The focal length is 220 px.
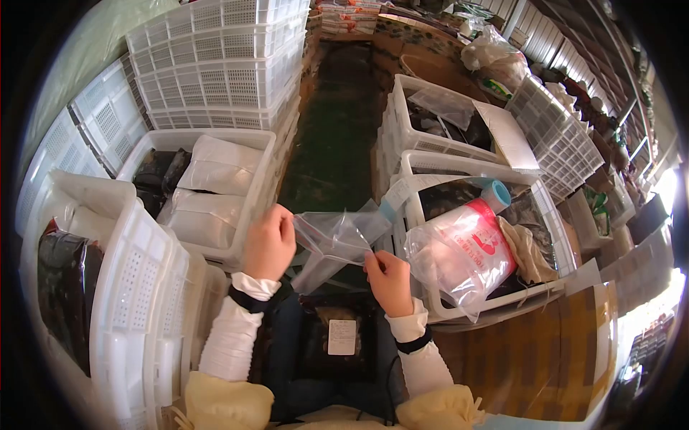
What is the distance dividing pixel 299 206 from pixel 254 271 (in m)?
0.738

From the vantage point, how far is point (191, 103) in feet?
1.672

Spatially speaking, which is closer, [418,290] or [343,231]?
[343,231]

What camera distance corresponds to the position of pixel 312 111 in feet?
4.641

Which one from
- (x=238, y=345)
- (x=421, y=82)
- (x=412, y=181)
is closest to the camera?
(x=238, y=345)

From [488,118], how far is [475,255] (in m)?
0.586

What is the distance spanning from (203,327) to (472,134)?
3.009 ft

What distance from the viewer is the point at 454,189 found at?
531 millimetres

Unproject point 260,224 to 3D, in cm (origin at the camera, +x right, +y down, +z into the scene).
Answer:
(-12.0, 0.7, 27.0)

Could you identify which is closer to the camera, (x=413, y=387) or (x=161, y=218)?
(x=413, y=387)

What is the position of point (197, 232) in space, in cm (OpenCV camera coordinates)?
(-39.2, 3.4, 45.8)

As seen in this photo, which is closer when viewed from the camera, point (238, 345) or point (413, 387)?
point (238, 345)

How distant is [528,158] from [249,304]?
979mm

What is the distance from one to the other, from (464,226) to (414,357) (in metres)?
0.273

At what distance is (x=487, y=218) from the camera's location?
0.467m

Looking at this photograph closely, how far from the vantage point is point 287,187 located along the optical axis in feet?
3.478

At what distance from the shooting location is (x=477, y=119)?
25.81 inches

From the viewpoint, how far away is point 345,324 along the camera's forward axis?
368 mm

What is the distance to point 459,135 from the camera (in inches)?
25.52

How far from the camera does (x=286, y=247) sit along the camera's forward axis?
287 mm

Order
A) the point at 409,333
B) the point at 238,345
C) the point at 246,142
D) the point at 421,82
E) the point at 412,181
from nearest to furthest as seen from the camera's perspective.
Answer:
1. the point at 238,345
2. the point at 409,333
3. the point at 412,181
4. the point at 246,142
5. the point at 421,82

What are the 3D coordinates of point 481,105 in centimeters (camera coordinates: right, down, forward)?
(49.1, -43.4, 65.2)

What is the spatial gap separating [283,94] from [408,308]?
0.714 m
